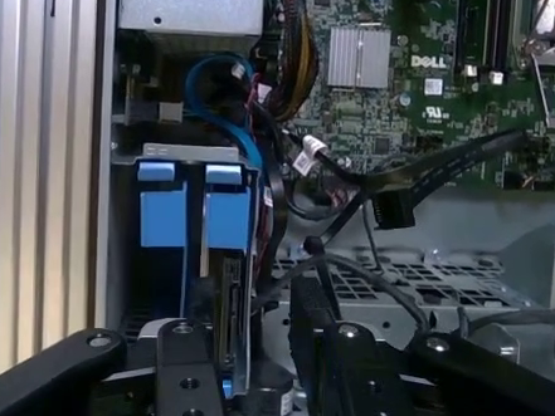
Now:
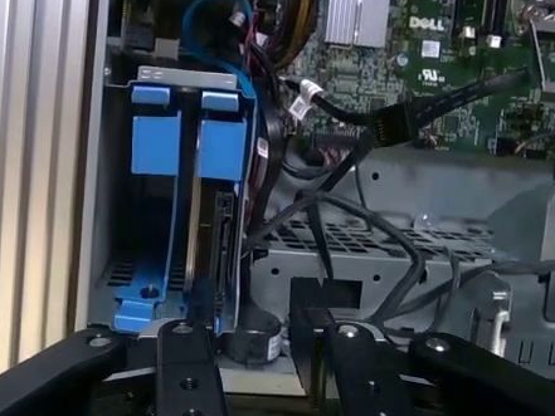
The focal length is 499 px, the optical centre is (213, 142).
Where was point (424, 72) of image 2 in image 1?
[428, 109]
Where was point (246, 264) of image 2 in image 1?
[256, 320]
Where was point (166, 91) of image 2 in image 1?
[171, 167]
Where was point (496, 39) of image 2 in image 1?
[498, 76]
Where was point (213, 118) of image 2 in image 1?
[217, 191]
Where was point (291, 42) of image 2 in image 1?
[292, 98]
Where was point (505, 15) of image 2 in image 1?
[507, 50]
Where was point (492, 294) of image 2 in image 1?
[500, 349]
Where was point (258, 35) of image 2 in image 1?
[261, 90]
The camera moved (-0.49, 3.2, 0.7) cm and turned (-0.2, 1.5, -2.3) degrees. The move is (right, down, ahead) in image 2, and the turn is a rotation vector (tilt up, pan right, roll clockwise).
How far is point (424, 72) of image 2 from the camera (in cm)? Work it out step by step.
In image 1: (428, 109)
Lens distortion: small
Corrected for the turn = (428, 109) rotated by (0.2, -1.5, 2.3) degrees = (414, 116)
Disparity in y = 116 - 72 = 44 px
Pixels from centre = 116 - 142 = -26 px
Depth = (focal length * move down - pixels from centre * move ahead) / disparity = (499 * 3.2 - (-26) * 0.7) / 44 = (1596.8 - (-18.2)) / 44 = 1615 / 44 = 36.7 cm
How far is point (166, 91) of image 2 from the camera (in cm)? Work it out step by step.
In image 1: (171, 167)
Lens distortion: small
Corrected for the turn = (171, 167) rotated by (0.2, -1.5, 2.3) degrees = (157, 163)
Disparity in y = 163 - 91 = 72 px
Pixels from centre = 163 - 142 = 21 px
Depth = (focal length * move down - pixels from centre * move ahead) / disparity = (499 * 3.2 - 21 * 0.7) / 72 = (1596.8 - 14.7) / 72 = 1582.1 / 72 = 22.0 cm
